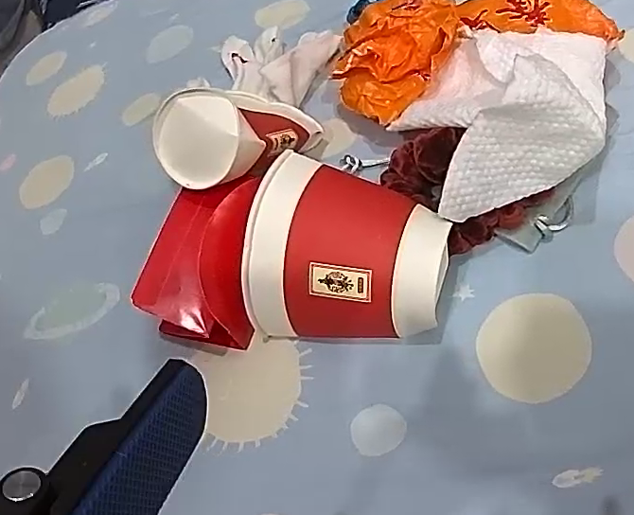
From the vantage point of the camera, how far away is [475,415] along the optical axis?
0.24m

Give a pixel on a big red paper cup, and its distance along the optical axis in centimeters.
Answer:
(342,251), 24.8 centimeters

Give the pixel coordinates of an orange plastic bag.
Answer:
(427, 38)

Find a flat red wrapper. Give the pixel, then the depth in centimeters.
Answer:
[181, 265], 28.0 centimeters

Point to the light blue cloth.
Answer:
(531, 473)

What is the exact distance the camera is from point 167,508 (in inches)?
9.85

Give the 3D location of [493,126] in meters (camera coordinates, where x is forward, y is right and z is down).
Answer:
(0.239, 0.076, -0.057)

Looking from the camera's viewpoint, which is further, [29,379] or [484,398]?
[29,379]

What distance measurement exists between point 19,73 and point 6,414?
0.39m

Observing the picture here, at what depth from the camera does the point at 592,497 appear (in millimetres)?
204

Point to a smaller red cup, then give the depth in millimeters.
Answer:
[223,142], 276 millimeters

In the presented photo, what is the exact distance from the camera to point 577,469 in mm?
212

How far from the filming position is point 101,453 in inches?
3.37

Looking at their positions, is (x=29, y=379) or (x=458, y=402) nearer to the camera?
(x=458, y=402)

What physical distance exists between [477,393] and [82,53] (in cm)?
47.4

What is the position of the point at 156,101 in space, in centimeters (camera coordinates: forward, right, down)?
(42.3, -12.6, -11.4)

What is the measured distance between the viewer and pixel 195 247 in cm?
28.2

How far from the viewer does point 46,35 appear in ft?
1.86

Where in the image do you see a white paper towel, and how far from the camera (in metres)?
(512, 123), 0.235 metres

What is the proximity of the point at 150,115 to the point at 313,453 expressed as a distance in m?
0.28

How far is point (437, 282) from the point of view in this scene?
238 millimetres

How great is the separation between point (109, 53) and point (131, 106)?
0.10 metres
